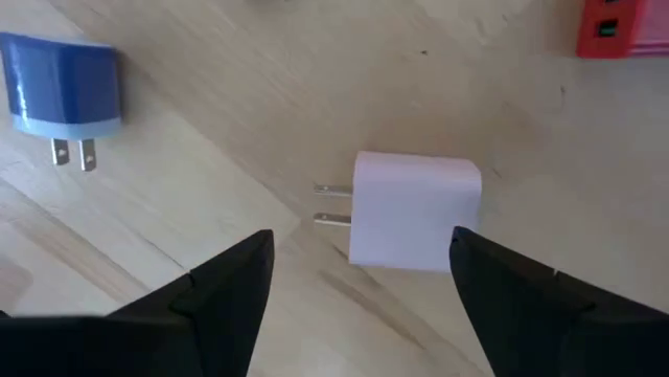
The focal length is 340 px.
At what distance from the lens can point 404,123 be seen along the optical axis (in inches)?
5.10

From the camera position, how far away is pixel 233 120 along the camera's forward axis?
14.0 cm

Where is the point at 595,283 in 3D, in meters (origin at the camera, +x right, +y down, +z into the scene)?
(0.109, 0.040, 0.140)

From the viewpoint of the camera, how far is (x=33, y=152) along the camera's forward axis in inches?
6.36

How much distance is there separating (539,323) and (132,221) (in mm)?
172

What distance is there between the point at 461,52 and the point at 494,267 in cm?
7.6

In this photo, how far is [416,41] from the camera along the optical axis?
119 mm

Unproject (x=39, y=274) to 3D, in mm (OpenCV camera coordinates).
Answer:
(-166, 50, 190)

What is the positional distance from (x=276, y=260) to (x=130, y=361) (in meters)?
0.119

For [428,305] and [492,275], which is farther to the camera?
[428,305]

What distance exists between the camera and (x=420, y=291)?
6.07 inches

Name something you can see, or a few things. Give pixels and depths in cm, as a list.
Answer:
- blue plug adapter (64, 75): 11.5 cm

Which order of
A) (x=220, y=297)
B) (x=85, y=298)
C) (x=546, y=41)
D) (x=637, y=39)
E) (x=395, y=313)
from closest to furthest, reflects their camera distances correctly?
1. (x=220, y=297)
2. (x=637, y=39)
3. (x=546, y=41)
4. (x=395, y=313)
5. (x=85, y=298)

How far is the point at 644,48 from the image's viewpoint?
3.64 inches

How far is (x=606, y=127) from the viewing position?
0.119 meters

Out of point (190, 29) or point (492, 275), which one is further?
point (190, 29)

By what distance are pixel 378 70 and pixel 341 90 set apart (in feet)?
0.051

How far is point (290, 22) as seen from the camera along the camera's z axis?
124mm
